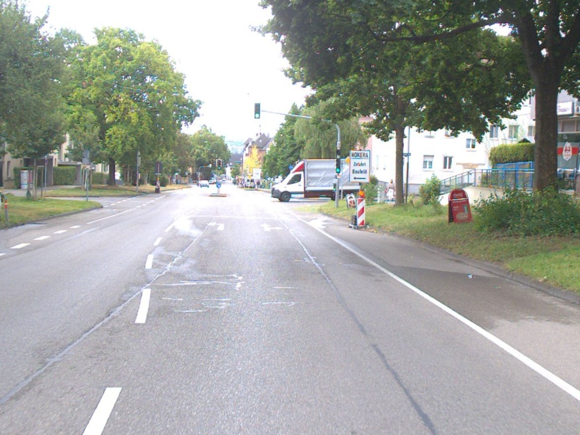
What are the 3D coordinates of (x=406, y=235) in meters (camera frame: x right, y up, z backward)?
(3.65, -0.54, -25.11)

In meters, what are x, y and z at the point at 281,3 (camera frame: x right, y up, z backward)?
(-0.19, 4.71, -18.31)

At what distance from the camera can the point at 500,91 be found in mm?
26555

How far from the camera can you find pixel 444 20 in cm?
2466

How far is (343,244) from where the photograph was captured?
2274cm

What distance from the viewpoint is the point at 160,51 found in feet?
249

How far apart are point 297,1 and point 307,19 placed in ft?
13.1

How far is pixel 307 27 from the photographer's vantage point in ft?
62.8

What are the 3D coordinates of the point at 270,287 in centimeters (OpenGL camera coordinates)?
(-32, -108, -1306)

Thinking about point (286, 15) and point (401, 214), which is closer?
point (286, 15)

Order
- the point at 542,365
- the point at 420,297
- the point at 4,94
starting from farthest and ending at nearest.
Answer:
the point at 4,94 > the point at 420,297 > the point at 542,365

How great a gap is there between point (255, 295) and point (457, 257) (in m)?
7.77

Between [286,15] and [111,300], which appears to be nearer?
[111,300]

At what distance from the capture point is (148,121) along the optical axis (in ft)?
235

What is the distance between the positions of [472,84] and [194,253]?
1312 centimetres

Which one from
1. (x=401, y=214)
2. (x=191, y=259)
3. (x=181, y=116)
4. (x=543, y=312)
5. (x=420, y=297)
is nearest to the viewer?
(x=543, y=312)

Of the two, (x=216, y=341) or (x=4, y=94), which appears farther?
(x=4, y=94)

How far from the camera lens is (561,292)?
1212 cm

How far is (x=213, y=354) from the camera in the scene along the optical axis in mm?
7536

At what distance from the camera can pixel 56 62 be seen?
30.4 meters

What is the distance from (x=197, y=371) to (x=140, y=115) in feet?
231

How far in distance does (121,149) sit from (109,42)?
9.83m

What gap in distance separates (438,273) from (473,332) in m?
6.49
